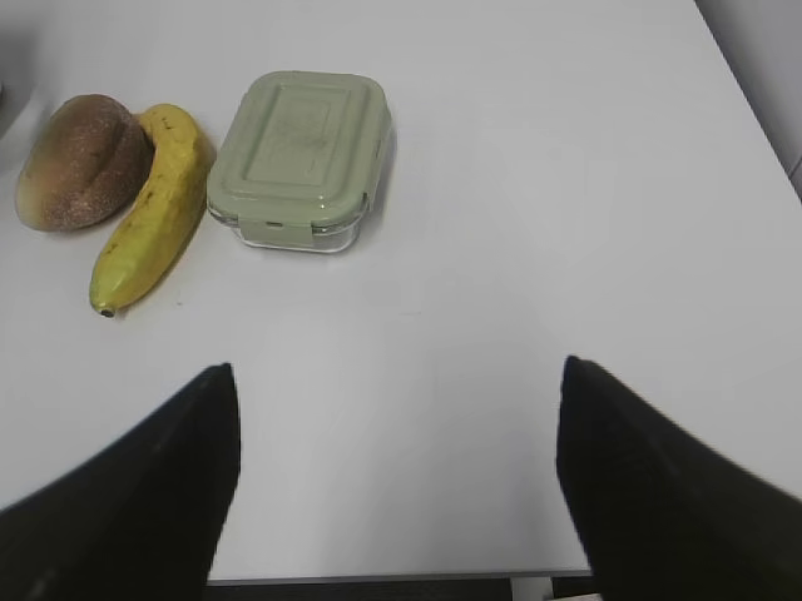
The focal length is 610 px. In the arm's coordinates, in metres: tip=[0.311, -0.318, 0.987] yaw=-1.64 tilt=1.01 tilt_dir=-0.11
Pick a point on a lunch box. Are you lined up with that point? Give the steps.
Lunch box: at (302, 155)
Spot straight below the gripper: (365, 576)
Offset right in the image ~ -0.046 m
Offset up in the image ~ 0.242 m
Image right, in the arm's axes = (cos(yaw), sin(yaw)) = (cos(-1.64), sin(-1.64)) = (-0.069, -0.998)
Image up, in the arm's axes = (-sin(yaw), cos(yaw)) = (0.998, -0.069)
Move = offset right * image right + offset up * image up = -0.046 * (-0.069, -0.998) + 0.242 * (0.998, -0.069) = (0.245, 0.029) m
Target = tip + move = (0.311, -0.318) + (0.245, 0.029) = (0.556, -0.289) m
Length of the move = sqrt(0.245**2 + 0.029**2) = 0.247 m
Lined up (within 0.02 m)? 0.247 >= 0.02, so no
